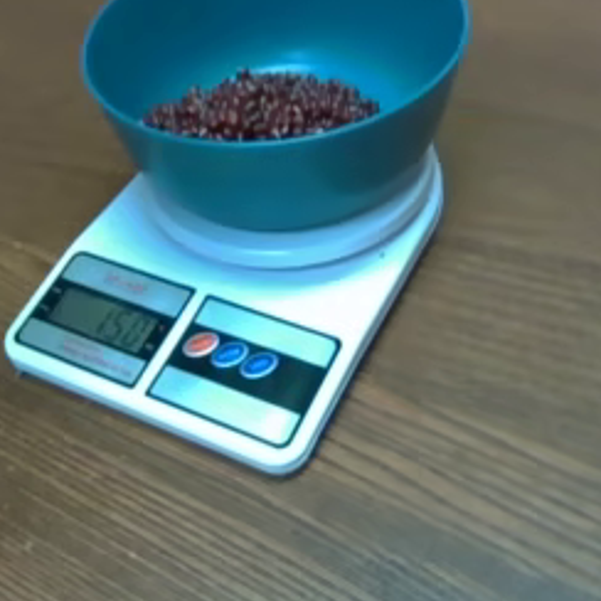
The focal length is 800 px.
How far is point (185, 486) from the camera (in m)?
0.325
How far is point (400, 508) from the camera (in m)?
0.312
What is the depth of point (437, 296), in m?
0.378
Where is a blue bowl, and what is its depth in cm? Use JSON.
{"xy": [318, 3], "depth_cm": 40.7}
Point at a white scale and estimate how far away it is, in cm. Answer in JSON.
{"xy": [198, 321], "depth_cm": 35.3}
